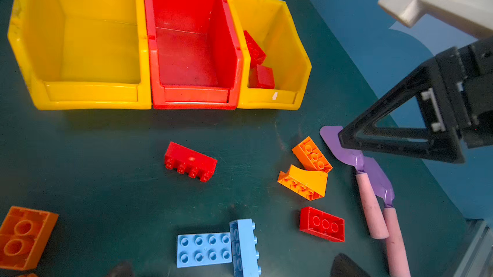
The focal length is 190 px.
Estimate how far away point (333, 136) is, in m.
0.37
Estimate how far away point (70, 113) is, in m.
0.25
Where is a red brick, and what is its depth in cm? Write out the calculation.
Pixel: (190, 161)
Endpoints: (165, 153), (214, 172)
Apparent size = sqrt((214 - 165)**2 + (172 - 153)**2) = 53 px
Physical size ~ 6.3 cm
Depth = focal length * physical size / apparent size = 190 * 6.3 / 53 = 22.6 cm
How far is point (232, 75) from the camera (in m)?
0.28
